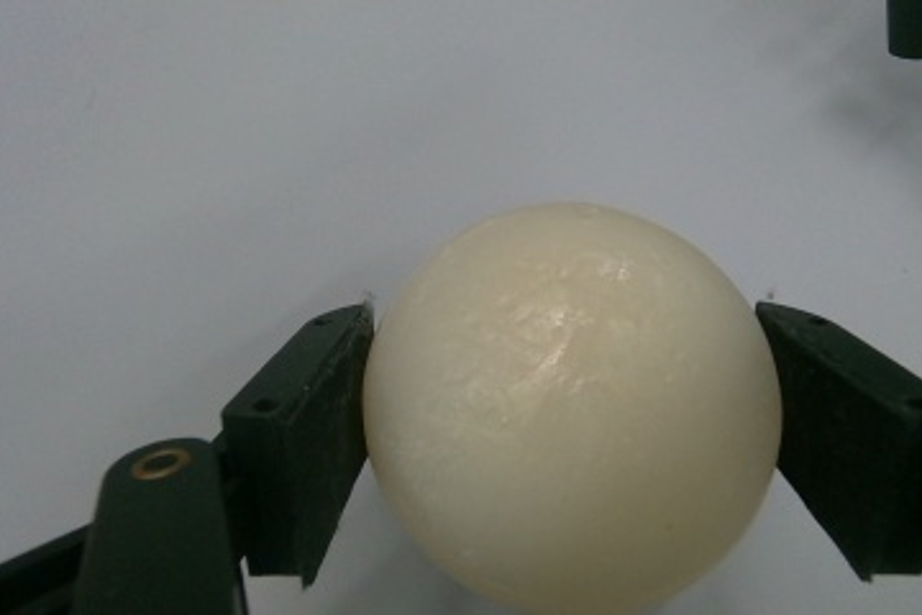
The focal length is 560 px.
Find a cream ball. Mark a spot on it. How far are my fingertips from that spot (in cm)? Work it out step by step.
Where the fingertips would meet: pixel (555, 339), depth ≈ 11.2 cm
Cream ball: pixel (574, 388), depth ≈ 7.3 cm
Ahead = object depth − fingertip depth = 7.3 − 11.2 = -3.9 cm
Right of the fingertips ≈ -0.1 cm
Down from the fingertips ≈ 0.4 cm
Straight-line distance = √(ahead² + right² + down²) = √((-3.9)² + (-0.1)² + 0.4²) = 3.9 cm
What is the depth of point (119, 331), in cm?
14.0
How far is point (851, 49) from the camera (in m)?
0.205
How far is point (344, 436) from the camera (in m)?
0.081
